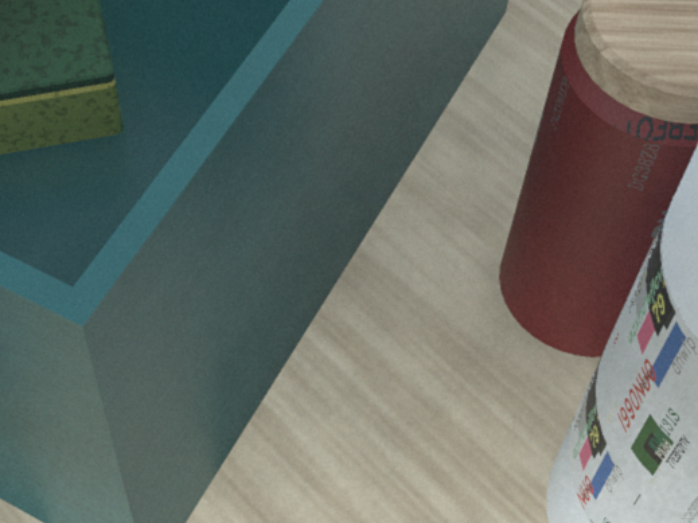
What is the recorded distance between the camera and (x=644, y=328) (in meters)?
0.323

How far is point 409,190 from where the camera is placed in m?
0.510

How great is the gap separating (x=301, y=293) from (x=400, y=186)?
89 millimetres

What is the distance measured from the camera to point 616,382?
0.349 m

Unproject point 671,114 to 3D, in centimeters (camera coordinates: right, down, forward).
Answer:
(8.9, -4.1, 35.5)

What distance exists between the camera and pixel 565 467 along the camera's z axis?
1.344 feet

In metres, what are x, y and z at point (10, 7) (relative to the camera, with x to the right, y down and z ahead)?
(-0.137, -0.103, 0.499)

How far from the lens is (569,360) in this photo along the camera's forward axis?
1.541ft

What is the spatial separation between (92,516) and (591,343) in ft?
0.617

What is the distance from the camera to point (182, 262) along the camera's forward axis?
31.5cm

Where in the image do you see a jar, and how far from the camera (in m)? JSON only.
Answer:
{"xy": [619, 139], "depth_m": 0.367}

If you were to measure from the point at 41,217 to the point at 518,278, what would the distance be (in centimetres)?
18.8

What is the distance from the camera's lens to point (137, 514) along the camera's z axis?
14.59 inches

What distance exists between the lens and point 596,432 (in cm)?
37.1

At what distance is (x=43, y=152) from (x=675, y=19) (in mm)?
264
